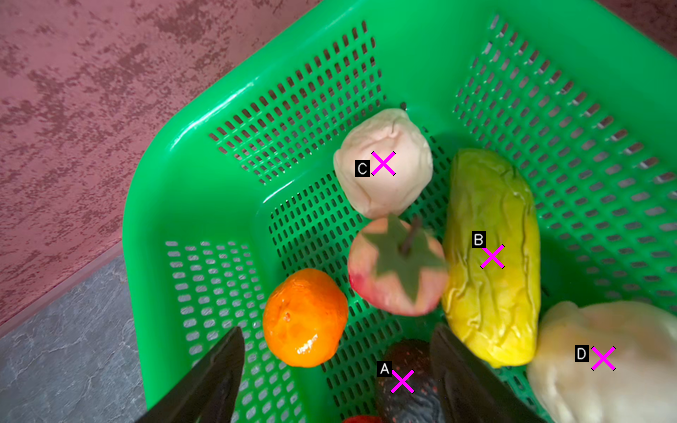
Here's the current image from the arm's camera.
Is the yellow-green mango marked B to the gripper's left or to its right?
Right, as far as I can tell.
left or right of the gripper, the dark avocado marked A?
The dark avocado marked A? right.
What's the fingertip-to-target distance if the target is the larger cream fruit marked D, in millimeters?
Looks like 115mm.
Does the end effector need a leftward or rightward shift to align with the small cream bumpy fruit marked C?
From what I can see, right.
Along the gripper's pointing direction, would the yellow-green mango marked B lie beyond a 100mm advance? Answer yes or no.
No.
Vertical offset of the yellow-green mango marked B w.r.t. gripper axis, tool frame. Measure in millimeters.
5mm up in the wrist view.
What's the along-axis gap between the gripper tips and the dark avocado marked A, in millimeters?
Approx. 11mm.
